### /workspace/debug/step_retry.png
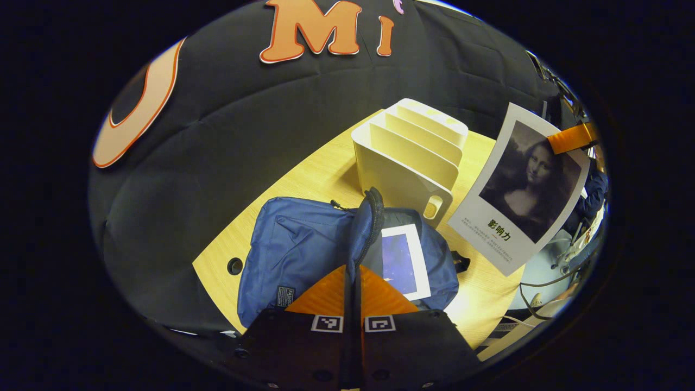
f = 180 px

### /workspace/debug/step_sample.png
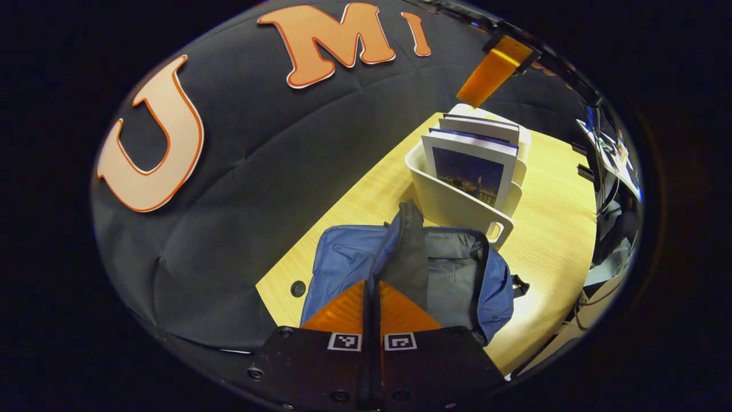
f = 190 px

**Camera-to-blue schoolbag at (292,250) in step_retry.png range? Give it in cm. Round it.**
It's roughly 29 cm from the lens.

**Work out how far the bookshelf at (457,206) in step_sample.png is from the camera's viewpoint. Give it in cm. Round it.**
Somewhere near 32 cm.

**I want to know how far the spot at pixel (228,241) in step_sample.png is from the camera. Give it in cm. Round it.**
Depth: 35 cm.

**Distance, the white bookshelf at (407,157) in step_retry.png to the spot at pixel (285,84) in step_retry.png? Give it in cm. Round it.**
That's roughly 37 cm.

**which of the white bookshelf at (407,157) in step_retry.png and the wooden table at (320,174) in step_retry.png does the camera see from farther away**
The wooden table is more distant.

